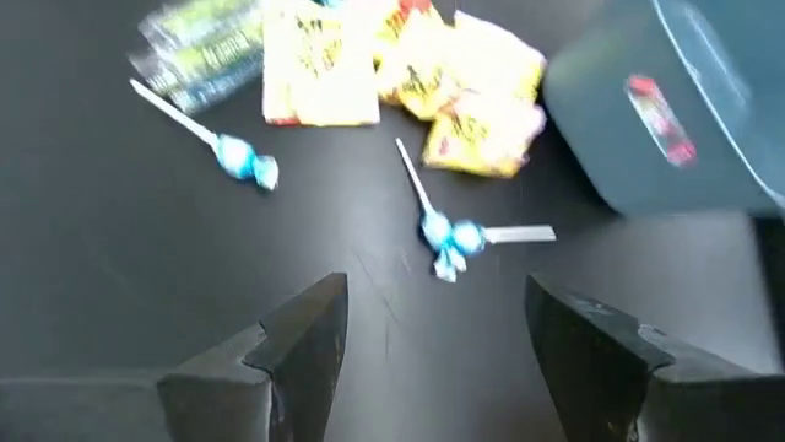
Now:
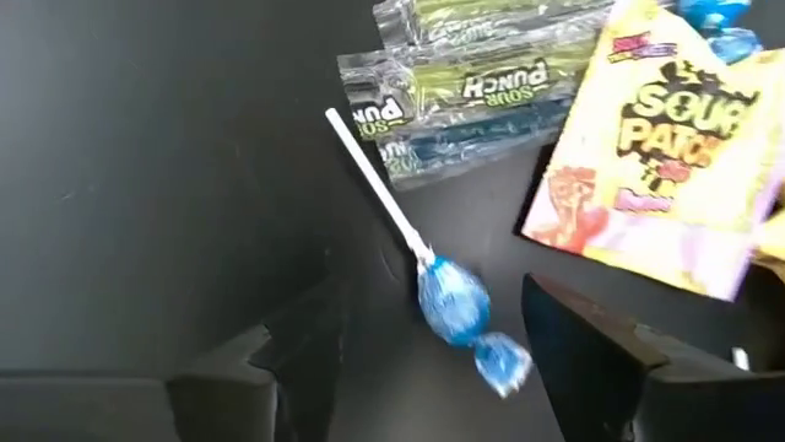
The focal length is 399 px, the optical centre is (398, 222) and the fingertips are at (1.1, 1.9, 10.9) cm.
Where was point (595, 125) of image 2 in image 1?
[278, 56]
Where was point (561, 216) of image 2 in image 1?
[281, 106]
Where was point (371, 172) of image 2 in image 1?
[169, 108]
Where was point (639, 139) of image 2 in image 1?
[301, 57]
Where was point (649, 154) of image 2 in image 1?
[308, 64]
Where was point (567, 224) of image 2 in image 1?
[286, 109]
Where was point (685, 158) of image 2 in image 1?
[325, 61]
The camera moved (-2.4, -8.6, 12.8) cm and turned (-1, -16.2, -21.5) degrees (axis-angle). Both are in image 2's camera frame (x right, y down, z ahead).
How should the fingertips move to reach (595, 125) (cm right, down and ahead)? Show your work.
Same point in image 1: (278, 56)
Lens distortion: small
Without the rotation = (278, 56) rotated by (1, 16.2, 21.5) degrees = (460, 40)
Shift in x = 460 − 595 = -135 px
Pixels from centre = 460 − 398 = 62 px
Depth = (focal length × move right − pixels from centre × move ahead) / shift = (399 × (-2.4) − 62 × 12.8) / (-135) = (-957.6 − 793.6) / (-135) = -1751.2 / (-135) = 13.0 cm
Right of the camera = (x − centre x) × depth / focal length = (595 − 398) × 13.0 / 399 = 6.4 cm
Down from the camera = (y − centre y) × depth / focal length = (125 − 222) × 13.0 / 399 = -3.2 cm
Offset = (right, down, depth) − fingertips = (6.4, -3.2, 13.0) − (1.1, 1.9, 10.9) = (5.3, -5.1, 2.1) cm
Would the fingertips close on that exact spot? no
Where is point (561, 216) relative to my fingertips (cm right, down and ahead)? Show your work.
Same point in image 1: (281, 106)
Lens distortion: small
Without the rotation = (281, 106) rotated by (1, 16.2, 21.5) degrees = (444, 88)
Shift in y = 88 − 216 = -128 px
Pixels from centre = 88 − 222 = -134 px
Depth = (focal length × move down − pixels from centre × move ahead) / shift = (399 × (-8.6) − (-134) × 12.8) / (-128) = (-3431.4 − (-1715.2)) / (-128) = -1716.2 / (-128) = 13.4 cm
Right of the camera = (x − centre x) × depth / focal length = (561 − 398) × 13.4 / 399 = 5.5 cm
Down from the camera = (y − centre y) × depth / focal length = (216 − 222) × 13.4 / 399 = -0.2 cm
Offset = (right, down, depth) − fingertips = (5.5, -0.2, 13.4) − (1.1, 1.9, 10.9) = (4.4, -2.1, 2.5) cm
Would the fingertips close on that exact spot? no
